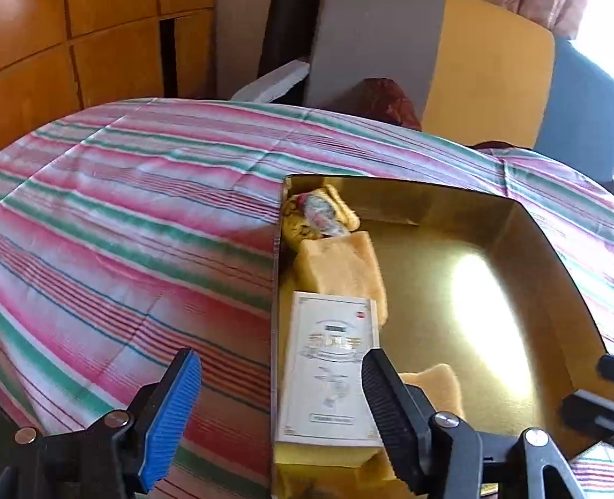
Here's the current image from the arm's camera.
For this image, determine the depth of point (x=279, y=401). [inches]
About 5.9 in.
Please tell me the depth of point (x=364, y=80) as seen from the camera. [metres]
About 0.906 m.
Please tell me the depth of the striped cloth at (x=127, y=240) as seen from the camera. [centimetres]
About 29.3 cm.
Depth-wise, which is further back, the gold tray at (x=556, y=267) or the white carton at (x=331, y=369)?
The gold tray.
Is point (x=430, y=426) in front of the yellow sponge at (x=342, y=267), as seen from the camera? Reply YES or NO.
YES.
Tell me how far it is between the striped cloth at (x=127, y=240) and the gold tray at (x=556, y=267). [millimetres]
About 429 mm.
